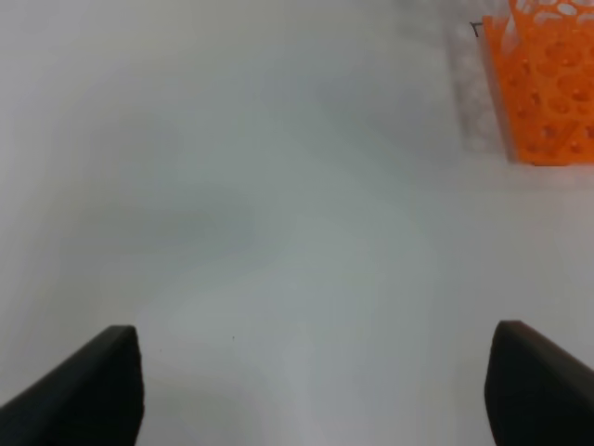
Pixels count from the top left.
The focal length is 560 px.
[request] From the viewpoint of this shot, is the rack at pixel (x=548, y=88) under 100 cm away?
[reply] Yes.
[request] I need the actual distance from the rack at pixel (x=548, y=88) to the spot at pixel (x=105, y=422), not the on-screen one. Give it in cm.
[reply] 41.2 cm.
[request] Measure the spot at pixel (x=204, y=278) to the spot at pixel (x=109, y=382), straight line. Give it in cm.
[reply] 27.5 cm.
